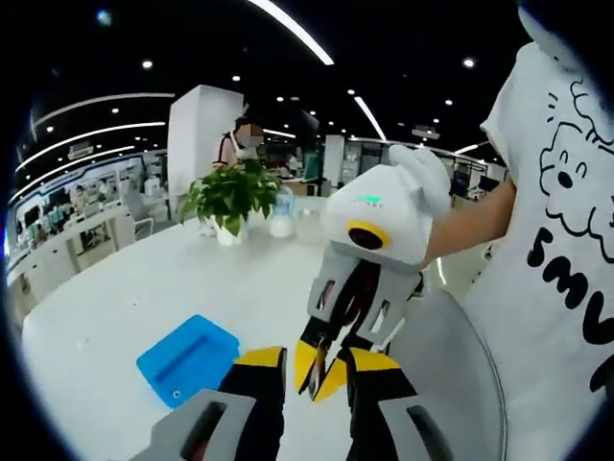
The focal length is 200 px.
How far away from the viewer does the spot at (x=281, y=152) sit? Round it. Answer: 18ft.
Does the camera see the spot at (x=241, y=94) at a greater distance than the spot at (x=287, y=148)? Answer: No.
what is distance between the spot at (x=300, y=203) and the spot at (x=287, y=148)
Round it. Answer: 16ft.
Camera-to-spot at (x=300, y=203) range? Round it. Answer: 5ft.
